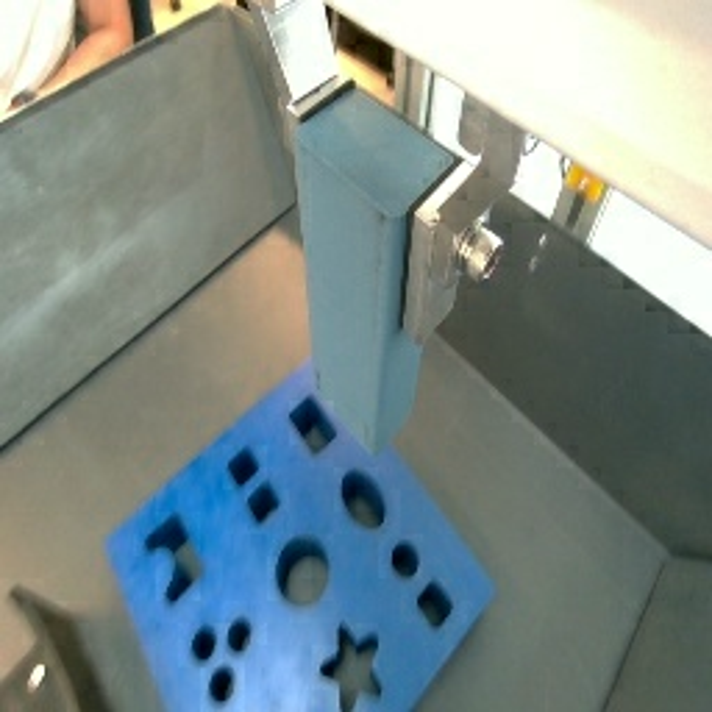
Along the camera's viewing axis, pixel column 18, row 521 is 0.417 metres out.
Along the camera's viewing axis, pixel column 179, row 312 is 0.528 metres out.
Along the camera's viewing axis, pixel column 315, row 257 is 0.144 metres out.
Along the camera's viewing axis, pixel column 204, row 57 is 0.544 metres out.
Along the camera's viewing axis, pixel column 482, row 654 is 0.360 metres out.
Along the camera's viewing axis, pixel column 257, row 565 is 0.347 metres out.
